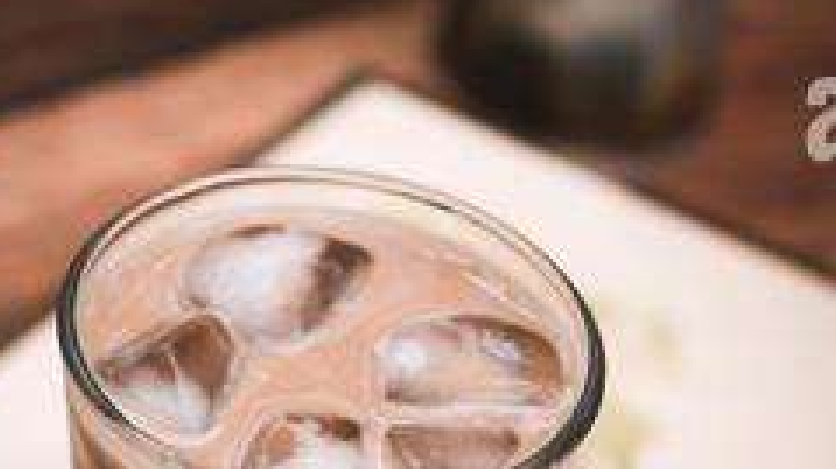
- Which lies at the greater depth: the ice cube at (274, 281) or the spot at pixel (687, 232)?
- the spot at pixel (687, 232)
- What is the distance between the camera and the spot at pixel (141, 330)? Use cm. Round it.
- approximately 46 cm
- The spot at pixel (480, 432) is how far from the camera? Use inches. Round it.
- approximately 18 in
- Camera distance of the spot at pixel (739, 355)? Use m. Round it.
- approximately 0.66 m
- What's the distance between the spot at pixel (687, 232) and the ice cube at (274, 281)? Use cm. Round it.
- approximately 25 cm
